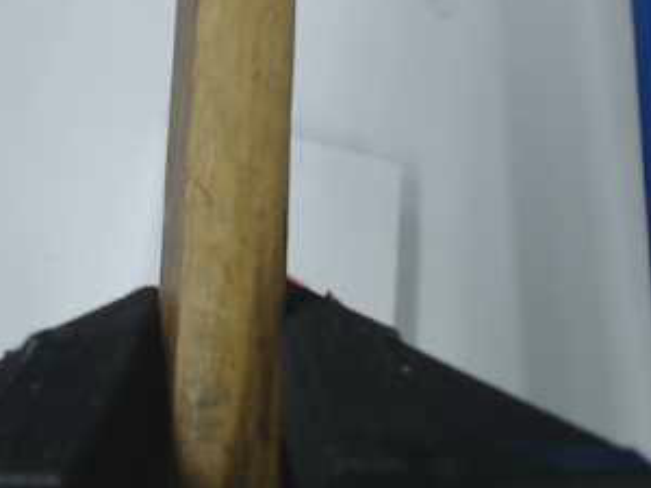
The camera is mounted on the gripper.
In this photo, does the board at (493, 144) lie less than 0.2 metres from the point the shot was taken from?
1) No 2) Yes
1
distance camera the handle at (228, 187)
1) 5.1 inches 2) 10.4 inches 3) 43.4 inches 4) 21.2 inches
1
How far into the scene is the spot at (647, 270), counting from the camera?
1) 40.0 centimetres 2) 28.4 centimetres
1
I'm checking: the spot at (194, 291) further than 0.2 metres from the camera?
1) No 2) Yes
1
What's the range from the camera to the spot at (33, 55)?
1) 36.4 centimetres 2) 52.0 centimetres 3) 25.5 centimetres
1
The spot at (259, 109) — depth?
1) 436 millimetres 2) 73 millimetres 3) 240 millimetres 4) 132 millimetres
4
